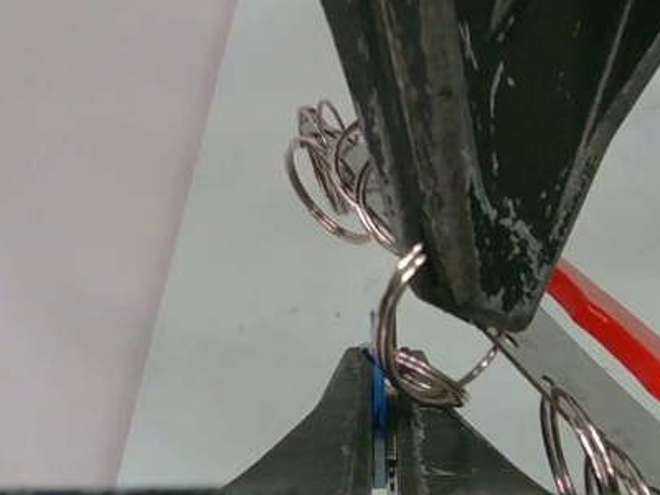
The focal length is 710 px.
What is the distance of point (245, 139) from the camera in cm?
68.6

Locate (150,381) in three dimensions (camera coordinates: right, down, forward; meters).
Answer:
(-0.169, 0.129, 0.691)

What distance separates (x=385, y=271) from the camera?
51.8cm

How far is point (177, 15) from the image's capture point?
0.722 m

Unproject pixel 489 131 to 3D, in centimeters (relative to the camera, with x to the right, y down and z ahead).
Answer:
(1.9, -1.4, 8.2)

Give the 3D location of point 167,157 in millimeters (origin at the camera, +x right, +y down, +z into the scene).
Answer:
(-157, -88, 720)

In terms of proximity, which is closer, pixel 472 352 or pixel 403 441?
pixel 403 441

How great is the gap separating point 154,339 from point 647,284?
48.1 centimetres

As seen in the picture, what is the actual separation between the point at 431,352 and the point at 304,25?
13.72 inches

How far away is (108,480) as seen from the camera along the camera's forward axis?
0.692 meters

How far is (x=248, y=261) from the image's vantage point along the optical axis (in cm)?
63.3

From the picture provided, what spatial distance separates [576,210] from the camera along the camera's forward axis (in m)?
0.093

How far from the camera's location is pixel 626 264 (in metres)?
0.390

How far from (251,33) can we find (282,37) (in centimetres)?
5.2

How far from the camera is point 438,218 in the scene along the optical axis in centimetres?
8.9

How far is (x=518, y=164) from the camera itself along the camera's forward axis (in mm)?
85

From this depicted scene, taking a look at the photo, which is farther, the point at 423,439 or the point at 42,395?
the point at 42,395

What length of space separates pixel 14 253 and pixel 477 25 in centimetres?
61.9

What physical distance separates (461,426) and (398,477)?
0.65 inches

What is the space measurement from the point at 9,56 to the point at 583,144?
62.5cm

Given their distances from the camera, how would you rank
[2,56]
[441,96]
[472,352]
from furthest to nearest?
[2,56] → [472,352] → [441,96]

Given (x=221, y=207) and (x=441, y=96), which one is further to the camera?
(x=221, y=207)

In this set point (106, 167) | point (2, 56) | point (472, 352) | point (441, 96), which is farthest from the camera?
point (106, 167)
